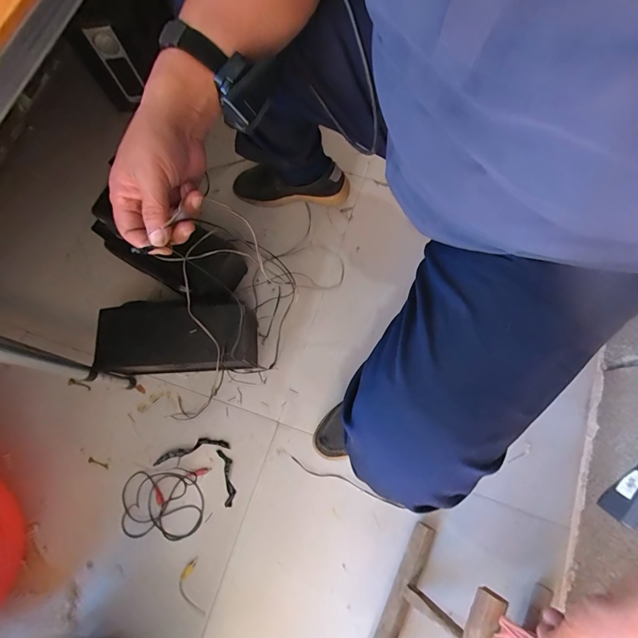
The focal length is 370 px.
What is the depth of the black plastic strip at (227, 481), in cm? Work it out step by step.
Edges: (221, 449), (230, 507)
True span ≈ 11.4 cm
Span in pixels = √((230 − 221)² + (507 − 449)²) = 59 px
Depth = focal length × true span / span in pixels = 370 × 11.4 / 59 = 71.5 cm
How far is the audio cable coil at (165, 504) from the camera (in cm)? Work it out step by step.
Edges: (121, 503), (205, 503)
True span ≈ 15.8 cm
Span in pixels = 205 − 121 = 84 px
Depth = focal length × true span / span in pixels = 370 × 15.8 / 84 = 69.6 cm
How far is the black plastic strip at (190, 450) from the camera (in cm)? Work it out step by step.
Edges: (152, 464), (230, 447)
True span ≈ 15.9 cm
Span in pixels = √((230 − 152)² + (464 − 447)²) = 80 px
Depth = focal length × true span / span in pixels = 370 × 15.9 / 80 = 73.5 cm
